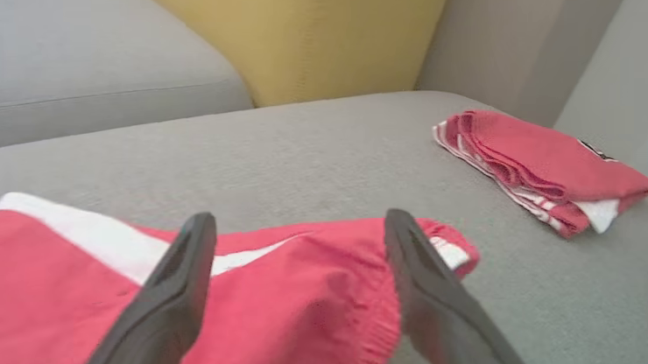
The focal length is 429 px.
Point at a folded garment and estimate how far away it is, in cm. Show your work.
Position in the image: (543, 164)
Endpoints: (440, 122), (619, 213)
Apparent size = sqrt((619 - 440)^2 + (213 - 122)^2) = 201 px
Actual size ≈ 18.6 cm
Distance from the camera = focal length * actual size / apparent size = 429 * 18.6 / 201 = 39.7 cm
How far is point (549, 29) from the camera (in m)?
0.641
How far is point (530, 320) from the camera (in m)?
0.282
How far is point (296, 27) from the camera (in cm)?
62.2
